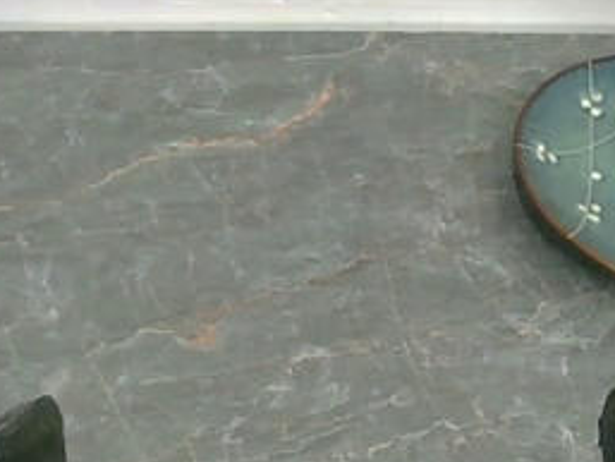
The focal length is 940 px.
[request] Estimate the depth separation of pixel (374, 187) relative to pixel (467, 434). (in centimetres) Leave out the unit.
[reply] 11.5
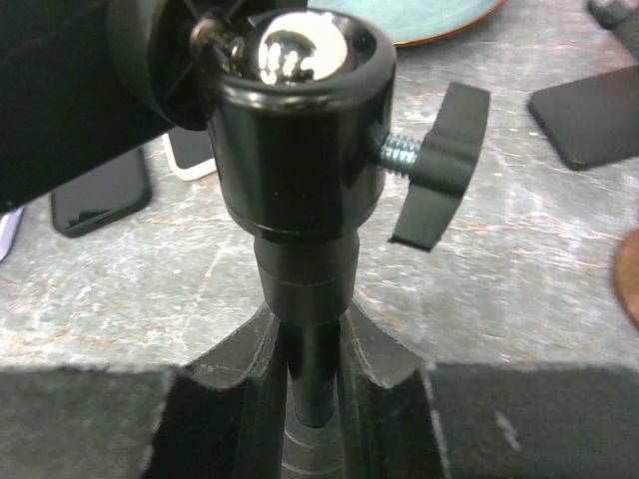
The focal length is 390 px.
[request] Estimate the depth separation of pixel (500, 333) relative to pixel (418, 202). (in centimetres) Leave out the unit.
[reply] 15.5
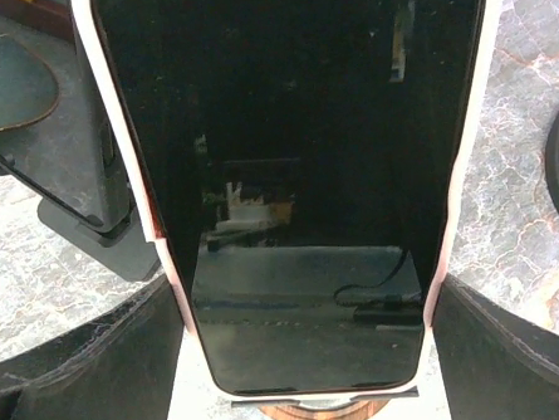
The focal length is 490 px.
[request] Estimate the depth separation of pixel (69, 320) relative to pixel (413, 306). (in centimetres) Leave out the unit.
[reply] 12.1
